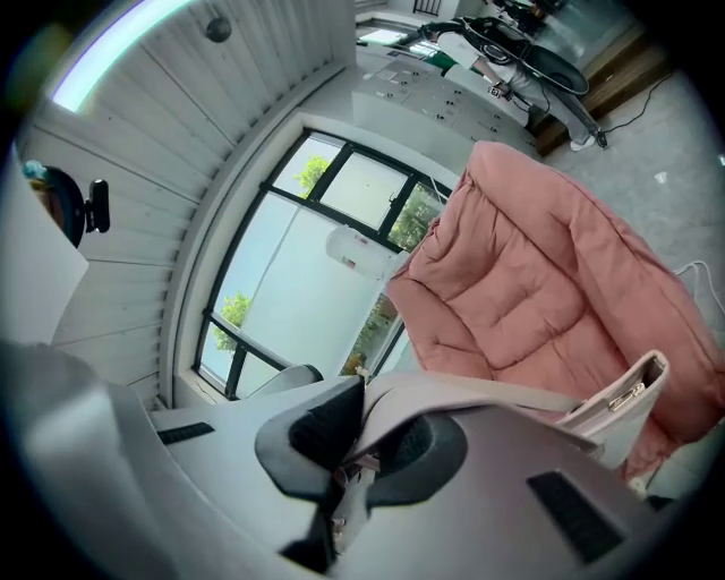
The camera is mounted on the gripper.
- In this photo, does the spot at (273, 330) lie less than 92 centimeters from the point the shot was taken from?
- No.
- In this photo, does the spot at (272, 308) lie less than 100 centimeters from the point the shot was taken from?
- No.
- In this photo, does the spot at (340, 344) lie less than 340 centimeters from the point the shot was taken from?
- Yes.
